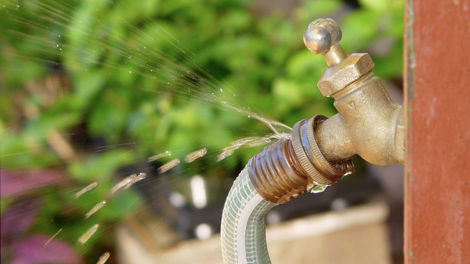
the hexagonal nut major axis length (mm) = 26
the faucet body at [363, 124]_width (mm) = 36
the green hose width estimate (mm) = 22
